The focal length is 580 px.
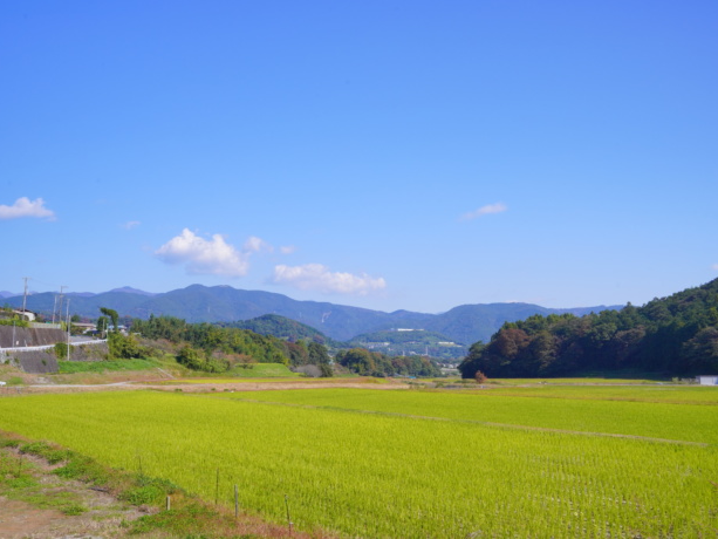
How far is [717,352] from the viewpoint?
64.9 meters

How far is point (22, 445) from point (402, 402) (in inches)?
996

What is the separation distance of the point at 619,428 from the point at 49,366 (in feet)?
169

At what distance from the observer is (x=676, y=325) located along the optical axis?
76306 millimetres

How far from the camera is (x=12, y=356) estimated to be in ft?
168

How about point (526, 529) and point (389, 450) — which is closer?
point (526, 529)

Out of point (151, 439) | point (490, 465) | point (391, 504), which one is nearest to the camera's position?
point (391, 504)

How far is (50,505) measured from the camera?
462 inches

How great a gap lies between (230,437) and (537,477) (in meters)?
11.1

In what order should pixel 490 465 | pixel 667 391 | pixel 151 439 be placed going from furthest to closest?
pixel 667 391, pixel 151 439, pixel 490 465

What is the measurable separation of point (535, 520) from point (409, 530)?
2.32 m

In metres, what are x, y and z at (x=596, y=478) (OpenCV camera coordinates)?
(5.68, 5.00, 13.87)

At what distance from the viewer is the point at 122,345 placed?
2942 inches

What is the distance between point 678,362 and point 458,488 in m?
71.4

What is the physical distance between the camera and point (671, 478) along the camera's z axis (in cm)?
1373

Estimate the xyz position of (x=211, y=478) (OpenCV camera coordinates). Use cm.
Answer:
(-349, 495, 1377)

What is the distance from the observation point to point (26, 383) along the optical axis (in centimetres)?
4818

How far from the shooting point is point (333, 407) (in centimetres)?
3491

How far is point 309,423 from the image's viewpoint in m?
25.2

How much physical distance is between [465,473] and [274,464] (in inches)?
194

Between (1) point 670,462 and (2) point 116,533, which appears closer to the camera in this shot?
(2) point 116,533

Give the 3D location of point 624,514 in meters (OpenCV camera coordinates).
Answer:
(4.93, 4.55, 10.76)

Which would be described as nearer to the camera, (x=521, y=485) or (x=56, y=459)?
(x=521, y=485)
